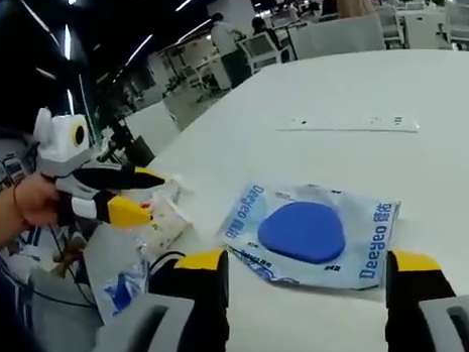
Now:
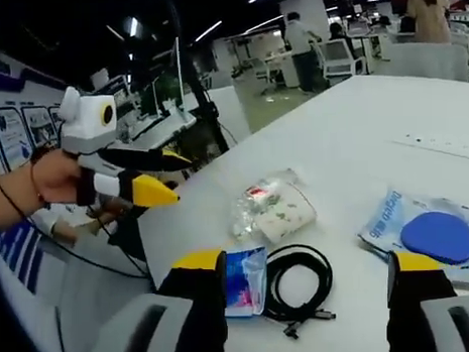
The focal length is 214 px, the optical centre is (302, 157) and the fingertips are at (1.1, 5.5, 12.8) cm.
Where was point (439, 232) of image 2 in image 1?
[300, 226]
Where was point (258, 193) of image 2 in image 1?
[145, 207]
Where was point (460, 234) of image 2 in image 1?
[326, 226]
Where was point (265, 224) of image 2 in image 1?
[146, 236]
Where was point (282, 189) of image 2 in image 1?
[159, 200]
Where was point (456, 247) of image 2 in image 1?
[320, 243]
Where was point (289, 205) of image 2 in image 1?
[161, 214]
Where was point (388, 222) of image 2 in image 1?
[245, 220]
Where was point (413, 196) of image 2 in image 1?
[275, 187]
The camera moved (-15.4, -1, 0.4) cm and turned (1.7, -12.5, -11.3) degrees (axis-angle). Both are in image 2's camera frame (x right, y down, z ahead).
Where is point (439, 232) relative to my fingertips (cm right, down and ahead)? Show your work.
Same point in image 1: (300, 226)
Lens distortion: too large to triangulate
Depth ≈ 23.4 cm
Right of the camera ≈ 18.6 cm
Down from the camera ≈ 10.3 cm
From the fingertips = (right, down, depth) - fingertips = (18.6, 10.3, 23.4) - (1.1, 5.5, 12.8) = (17.5, 4.8, 10.6) cm
Between the fingers? no
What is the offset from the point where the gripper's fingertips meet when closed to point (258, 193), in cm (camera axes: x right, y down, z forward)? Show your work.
Same point in image 1: (145, 207)
Lens distortion: too large to triangulate
Depth ≈ 35.0 cm
Right of the camera ≈ -7.4 cm
Down from the camera ≈ 6.0 cm
From the fingertips = (right, down, depth) - fingertips = (-7.4, 6.0, 35.0) - (1.1, 5.5, 12.8) = (-8.5, 0.5, 22.2) cm
Between the fingers? no
